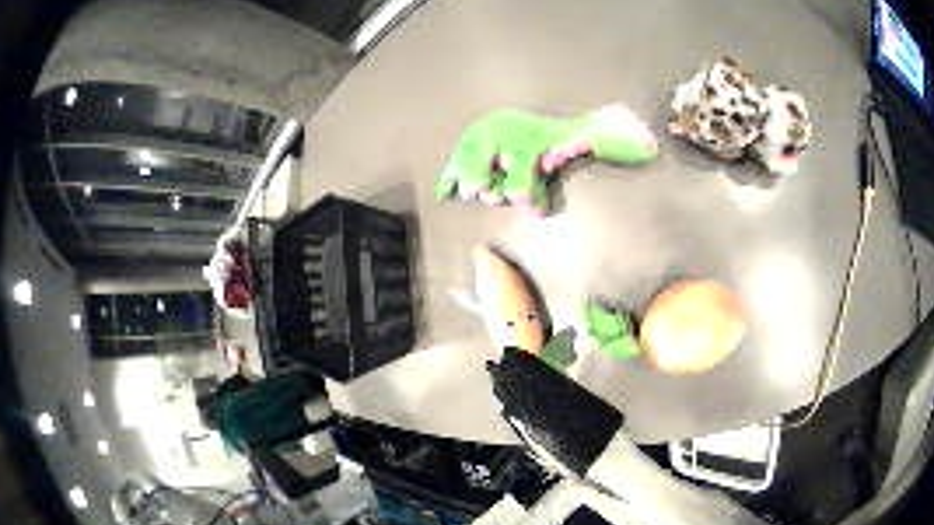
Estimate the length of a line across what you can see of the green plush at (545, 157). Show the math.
True size: about 10.9 cm
Opposite edges: (544, 115), (547, 206)
Size in pixels = sqrt((547 - 544)^2 + (206 - 115)^2) = 91 px
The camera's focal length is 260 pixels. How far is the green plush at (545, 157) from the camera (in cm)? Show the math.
Depth = focal length * true size / size in pixels = 260 * 10.9 / 91 = 31.1 cm
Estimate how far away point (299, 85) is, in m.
1.098
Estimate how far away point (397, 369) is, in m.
0.480
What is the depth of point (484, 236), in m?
0.384
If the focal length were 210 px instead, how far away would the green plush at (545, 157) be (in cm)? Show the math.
Depth = focal length * true size / size in pixels = 210 * 10.9 / 91 = 25.2 cm
